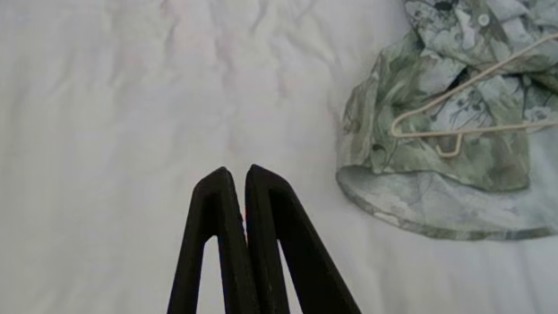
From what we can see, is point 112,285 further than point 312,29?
No

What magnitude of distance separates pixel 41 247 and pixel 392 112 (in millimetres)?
390

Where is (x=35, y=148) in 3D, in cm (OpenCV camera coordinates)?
(-27.4, -1.0, 61.9)

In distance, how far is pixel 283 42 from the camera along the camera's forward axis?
2.340 feet

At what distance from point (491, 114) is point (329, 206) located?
19.3 centimetres

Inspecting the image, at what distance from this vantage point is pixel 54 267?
540 mm

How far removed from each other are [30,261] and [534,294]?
472 mm

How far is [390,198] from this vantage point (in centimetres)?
58.1

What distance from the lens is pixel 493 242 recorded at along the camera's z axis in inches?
22.19

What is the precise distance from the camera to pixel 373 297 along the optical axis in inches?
21.01

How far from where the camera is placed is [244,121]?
64.4cm

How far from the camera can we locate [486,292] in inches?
21.17

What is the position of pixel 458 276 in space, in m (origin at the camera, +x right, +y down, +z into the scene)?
(0.159, 0.110, 0.545)

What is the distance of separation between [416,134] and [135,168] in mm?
293

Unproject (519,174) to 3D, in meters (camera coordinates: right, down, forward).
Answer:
(0.228, 0.020, 0.601)

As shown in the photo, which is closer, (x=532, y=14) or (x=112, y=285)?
(x=112, y=285)

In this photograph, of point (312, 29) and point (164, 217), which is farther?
point (312, 29)

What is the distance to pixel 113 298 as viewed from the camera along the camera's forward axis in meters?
0.525

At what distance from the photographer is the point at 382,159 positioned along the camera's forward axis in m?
0.602

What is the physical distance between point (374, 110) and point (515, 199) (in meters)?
0.158

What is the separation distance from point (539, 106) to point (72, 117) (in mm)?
501
